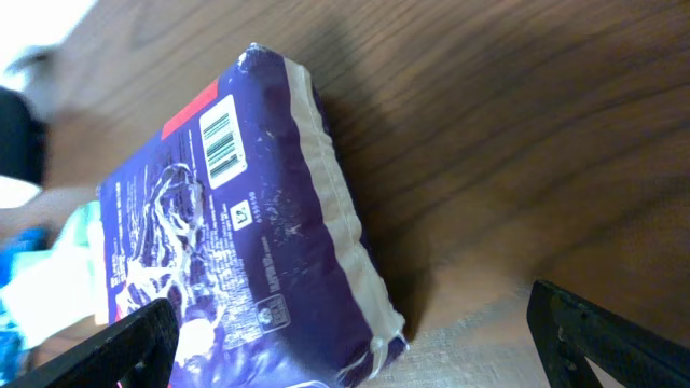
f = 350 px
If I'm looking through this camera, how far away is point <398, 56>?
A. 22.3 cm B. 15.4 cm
B
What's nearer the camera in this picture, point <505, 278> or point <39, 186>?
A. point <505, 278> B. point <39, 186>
A
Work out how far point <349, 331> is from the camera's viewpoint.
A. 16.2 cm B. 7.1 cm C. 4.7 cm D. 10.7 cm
D
